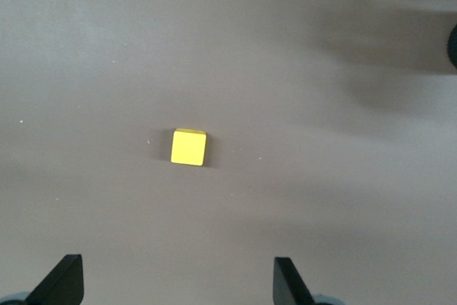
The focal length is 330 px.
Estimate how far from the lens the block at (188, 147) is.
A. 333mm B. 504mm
B.
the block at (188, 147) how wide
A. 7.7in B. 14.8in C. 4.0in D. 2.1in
D.
